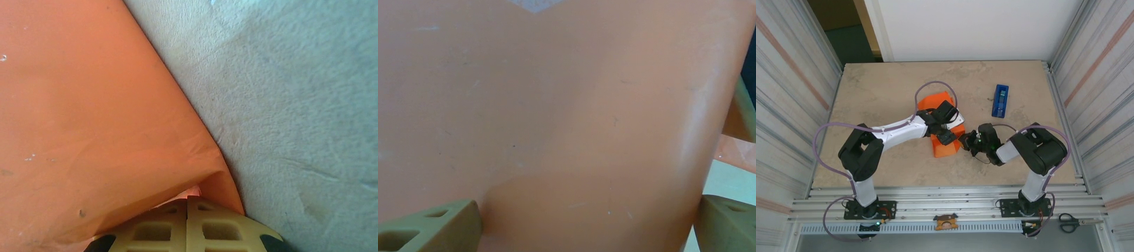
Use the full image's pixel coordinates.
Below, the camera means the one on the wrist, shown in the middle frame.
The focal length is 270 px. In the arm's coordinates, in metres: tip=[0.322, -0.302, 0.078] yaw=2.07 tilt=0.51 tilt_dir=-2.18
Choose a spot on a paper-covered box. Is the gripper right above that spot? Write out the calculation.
Paper-covered box: at (571, 104)
Spot straight below the gripper: (585, 208)
Gap right in the image ~ -0.001 m
Gap up in the image ~ 0.036 m
Image right, in the arm's axes = (cos(yaw), sin(yaw)) = (cos(2.07), sin(2.07)) = (-0.479, 0.878)
Image up, in the arm's axes = (-sin(yaw), cos(yaw)) = (-0.878, -0.479)
Move = gap right * image right + gap up * image up = -0.001 * (-0.479, 0.878) + 0.036 * (-0.878, -0.479) = (-0.031, -0.018) m
Target = tip + move = (0.322, -0.302) + (-0.031, -0.018) = (0.291, -0.320) m
Length of the move = sqrt((-0.031)**2 + (-0.018)**2) = 0.036 m
Lined up (within 0.02 m)? 0.036 >= 0.02, so no
